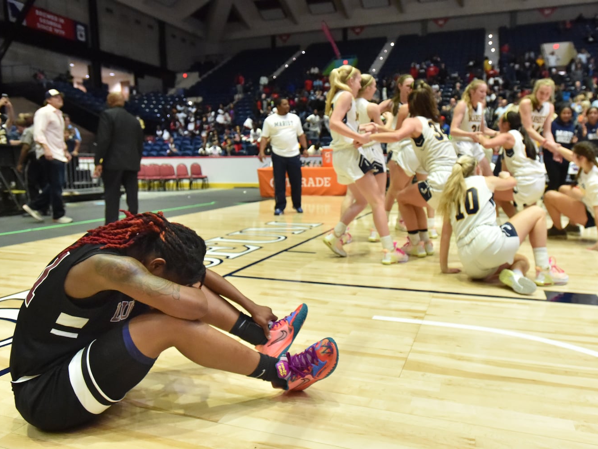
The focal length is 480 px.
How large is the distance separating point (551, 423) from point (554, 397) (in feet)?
0.67

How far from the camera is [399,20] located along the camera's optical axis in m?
22.9

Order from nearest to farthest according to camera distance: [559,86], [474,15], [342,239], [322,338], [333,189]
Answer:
[322,338]
[342,239]
[333,189]
[559,86]
[474,15]

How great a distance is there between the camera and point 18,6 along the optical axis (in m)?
17.4

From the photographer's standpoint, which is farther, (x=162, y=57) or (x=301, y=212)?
(x=162, y=57)

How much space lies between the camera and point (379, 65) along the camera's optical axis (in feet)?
70.1

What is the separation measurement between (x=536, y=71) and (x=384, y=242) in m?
15.4

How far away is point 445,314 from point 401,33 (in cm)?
2356

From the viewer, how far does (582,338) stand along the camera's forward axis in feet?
7.30

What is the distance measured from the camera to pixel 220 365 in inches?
61.1

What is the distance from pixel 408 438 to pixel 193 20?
88.4ft

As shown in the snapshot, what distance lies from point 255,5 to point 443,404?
25.9 m

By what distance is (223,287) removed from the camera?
5.89 ft

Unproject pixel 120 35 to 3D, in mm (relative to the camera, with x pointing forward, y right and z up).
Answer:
(22184, -8288, 8776)

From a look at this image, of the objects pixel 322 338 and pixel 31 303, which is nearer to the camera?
pixel 31 303

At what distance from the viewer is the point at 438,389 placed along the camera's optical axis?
5.78 ft

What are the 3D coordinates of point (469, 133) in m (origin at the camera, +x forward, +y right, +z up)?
(4.67, 1.67, 0.89)

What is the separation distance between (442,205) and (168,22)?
23389 mm

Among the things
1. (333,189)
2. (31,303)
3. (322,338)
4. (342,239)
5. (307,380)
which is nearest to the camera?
(31,303)

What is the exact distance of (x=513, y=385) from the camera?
178 cm

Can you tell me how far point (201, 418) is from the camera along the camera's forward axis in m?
1.63

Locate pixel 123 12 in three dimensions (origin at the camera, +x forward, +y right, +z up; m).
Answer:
(22.23, -8.16, 9.84)

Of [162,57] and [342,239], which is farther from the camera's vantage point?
[162,57]
